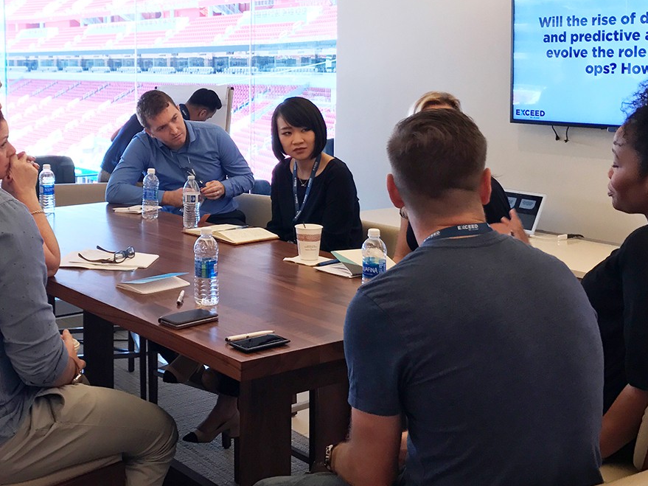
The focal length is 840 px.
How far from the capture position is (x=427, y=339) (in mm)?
1403

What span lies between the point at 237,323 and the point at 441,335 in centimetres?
95

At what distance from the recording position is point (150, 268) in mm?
2879

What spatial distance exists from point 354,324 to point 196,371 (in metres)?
1.95

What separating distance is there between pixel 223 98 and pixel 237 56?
1736mm

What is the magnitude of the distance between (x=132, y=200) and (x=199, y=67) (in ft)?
11.4

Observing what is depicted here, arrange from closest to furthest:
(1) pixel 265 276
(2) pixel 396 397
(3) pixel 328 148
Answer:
1. (2) pixel 396 397
2. (1) pixel 265 276
3. (3) pixel 328 148

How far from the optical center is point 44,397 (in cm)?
210

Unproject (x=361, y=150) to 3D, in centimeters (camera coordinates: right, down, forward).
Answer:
(25, -63, 574)

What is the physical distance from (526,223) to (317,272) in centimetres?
195

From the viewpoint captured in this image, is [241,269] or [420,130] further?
[241,269]

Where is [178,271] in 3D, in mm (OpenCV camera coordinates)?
(-494, 95, 2846)

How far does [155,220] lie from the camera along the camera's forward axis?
155 inches

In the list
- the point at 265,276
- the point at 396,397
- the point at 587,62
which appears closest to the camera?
the point at 396,397

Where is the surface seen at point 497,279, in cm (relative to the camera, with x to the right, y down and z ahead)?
(29, 6, 143)

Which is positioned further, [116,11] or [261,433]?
[116,11]

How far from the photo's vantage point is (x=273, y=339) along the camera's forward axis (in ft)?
6.72

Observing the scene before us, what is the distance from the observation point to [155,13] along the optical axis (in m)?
7.25

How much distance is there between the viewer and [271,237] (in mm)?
3527

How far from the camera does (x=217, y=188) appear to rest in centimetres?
425

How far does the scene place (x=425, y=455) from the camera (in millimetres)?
1486

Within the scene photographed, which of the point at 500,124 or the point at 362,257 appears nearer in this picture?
the point at 362,257

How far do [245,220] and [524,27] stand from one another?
180 cm
